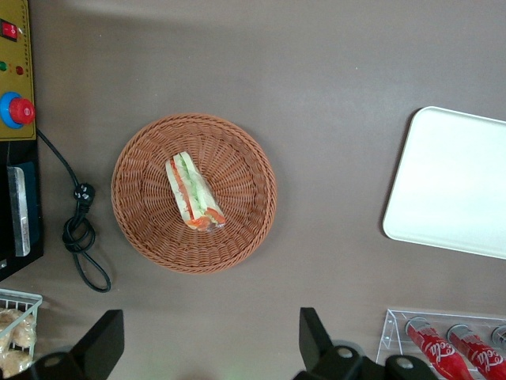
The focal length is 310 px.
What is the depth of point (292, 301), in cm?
65.0
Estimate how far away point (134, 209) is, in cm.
57.4
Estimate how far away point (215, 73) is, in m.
0.55
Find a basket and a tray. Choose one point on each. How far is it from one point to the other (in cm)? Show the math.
Basket: pixel (244, 229), depth ≈ 58.8 cm
Tray: pixel (454, 182), depth ≈ 60.1 cm
Offset in the image plane ≈ 42.3 cm
Depth offset = 60.1 − 58.8 = 1.3 cm
Straight-line distance = √(offset in the image plane² + depth offset²) = √(42.3² + 1.3²) = 42.3 cm
